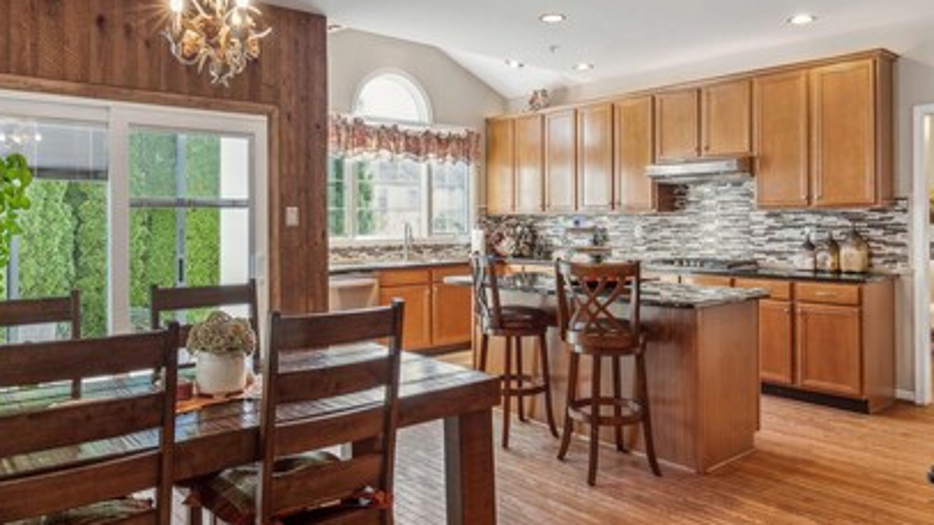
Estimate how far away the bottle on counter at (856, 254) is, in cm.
513.9
